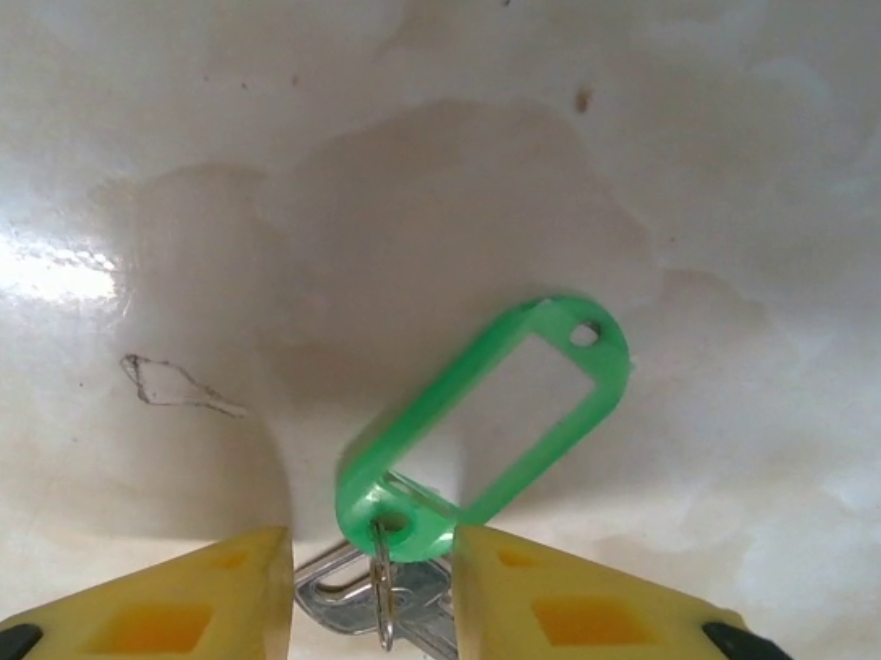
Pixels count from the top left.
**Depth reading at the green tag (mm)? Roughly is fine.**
96 millimeters

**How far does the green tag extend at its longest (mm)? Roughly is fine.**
51 millimeters

